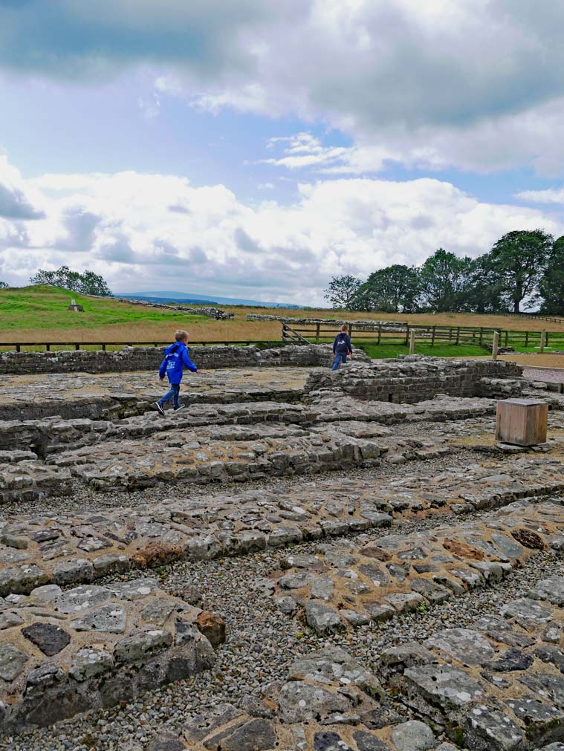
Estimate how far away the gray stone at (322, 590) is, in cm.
403.1
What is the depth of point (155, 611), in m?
3.434
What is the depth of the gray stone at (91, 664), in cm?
292.2
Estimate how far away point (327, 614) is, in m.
3.670
